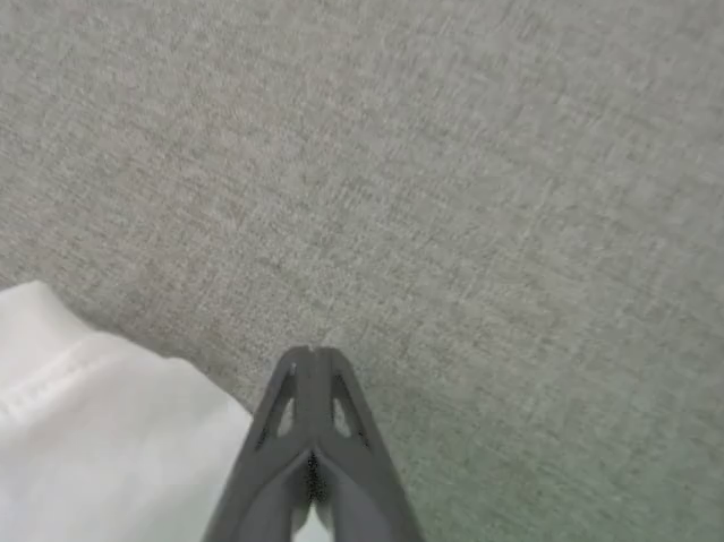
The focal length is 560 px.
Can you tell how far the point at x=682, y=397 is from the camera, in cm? 11.5 centimetres
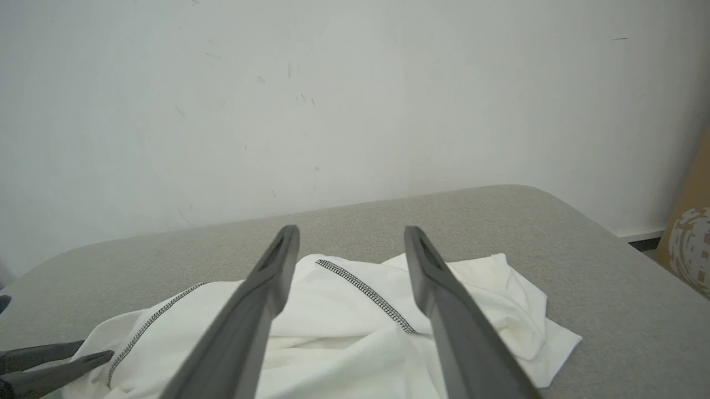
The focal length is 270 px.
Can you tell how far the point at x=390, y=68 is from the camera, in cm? 55.2 centimetres
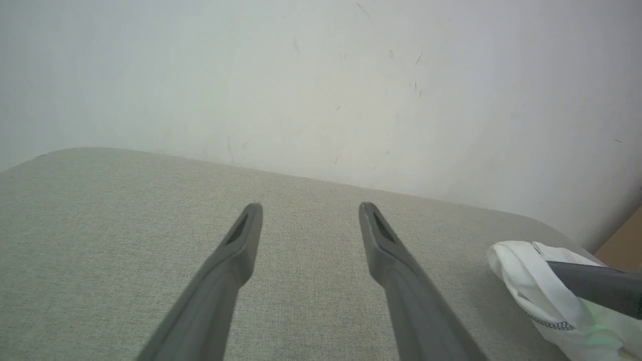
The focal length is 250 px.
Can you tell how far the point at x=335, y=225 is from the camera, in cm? 33.6 centimetres
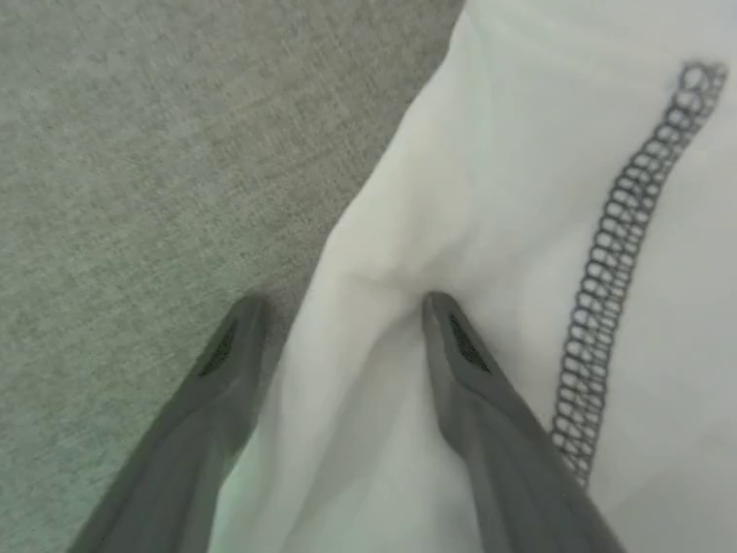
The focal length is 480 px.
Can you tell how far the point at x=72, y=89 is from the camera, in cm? 9.4 centimetres
